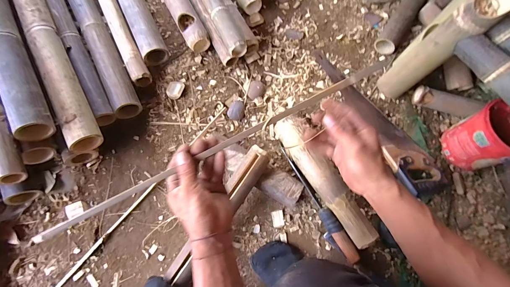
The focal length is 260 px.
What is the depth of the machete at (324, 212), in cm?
67.4
